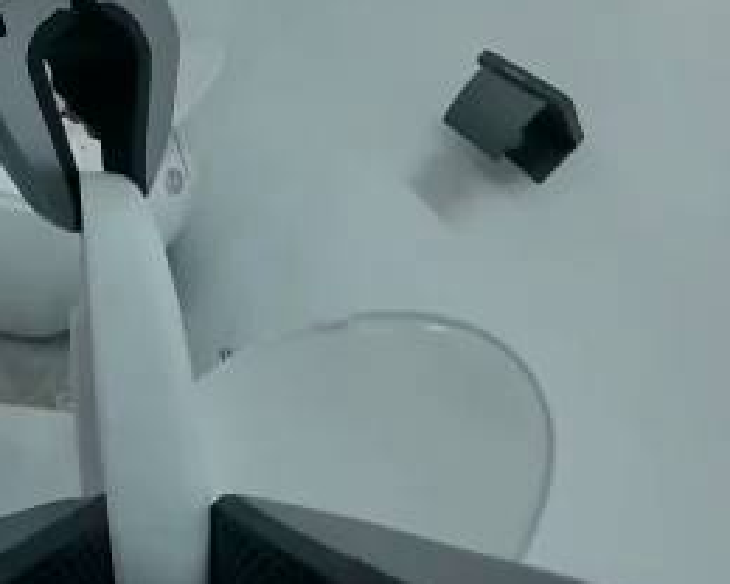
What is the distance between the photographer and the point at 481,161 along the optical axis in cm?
74.9

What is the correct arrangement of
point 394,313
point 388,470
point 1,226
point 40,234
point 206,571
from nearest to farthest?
point 206,571, point 388,470, point 394,313, point 1,226, point 40,234

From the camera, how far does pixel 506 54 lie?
2.513ft

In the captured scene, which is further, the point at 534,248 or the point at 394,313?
the point at 534,248

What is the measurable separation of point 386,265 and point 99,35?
672mm

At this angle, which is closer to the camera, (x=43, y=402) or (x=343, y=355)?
(x=343, y=355)

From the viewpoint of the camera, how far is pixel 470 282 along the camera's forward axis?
708mm

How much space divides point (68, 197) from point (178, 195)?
71.2 centimetres

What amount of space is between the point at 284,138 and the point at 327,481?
0.863 metres

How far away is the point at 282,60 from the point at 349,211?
0.592 m

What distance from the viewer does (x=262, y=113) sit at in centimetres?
111.2

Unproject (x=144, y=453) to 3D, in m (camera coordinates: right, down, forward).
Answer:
(-0.049, 0.039, 0.086)

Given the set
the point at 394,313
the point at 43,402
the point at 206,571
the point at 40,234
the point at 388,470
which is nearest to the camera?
the point at 206,571

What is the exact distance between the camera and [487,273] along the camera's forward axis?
0.698 metres

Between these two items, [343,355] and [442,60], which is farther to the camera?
[442,60]

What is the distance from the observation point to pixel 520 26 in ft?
2.498

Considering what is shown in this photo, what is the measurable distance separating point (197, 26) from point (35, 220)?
1023 millimetres

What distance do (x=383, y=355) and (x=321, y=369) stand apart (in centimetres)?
6.6

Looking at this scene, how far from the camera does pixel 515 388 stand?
1.252ft

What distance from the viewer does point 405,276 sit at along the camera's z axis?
76.7 cm

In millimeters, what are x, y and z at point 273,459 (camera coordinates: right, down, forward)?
(-85, 174, 421)

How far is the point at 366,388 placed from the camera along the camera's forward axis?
424mm

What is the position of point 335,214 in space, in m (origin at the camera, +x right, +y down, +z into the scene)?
(-0.056, -0.157, 0.884)
